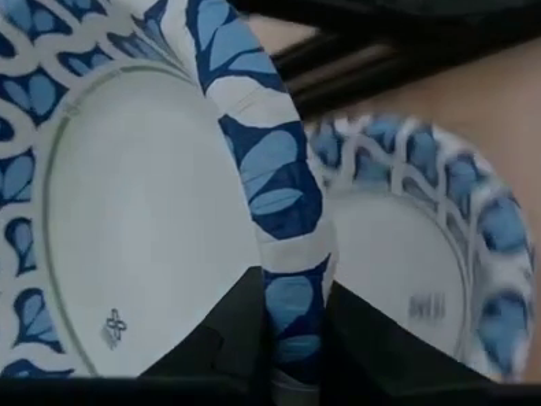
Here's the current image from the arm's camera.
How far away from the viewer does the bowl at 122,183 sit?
Approx. 0.151 m
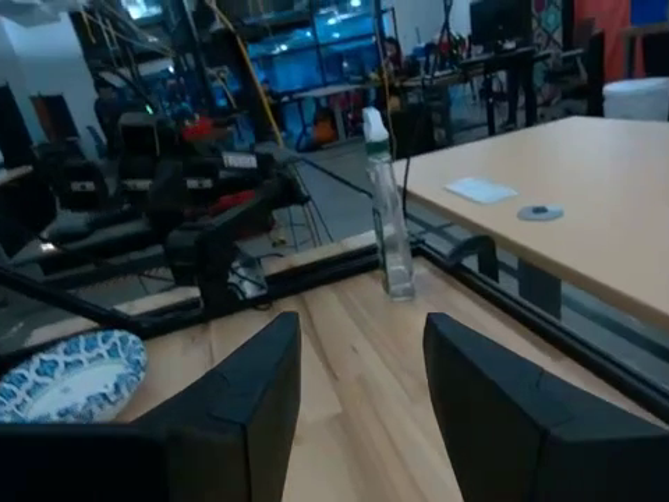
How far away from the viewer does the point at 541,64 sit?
Approx. 4.463 m
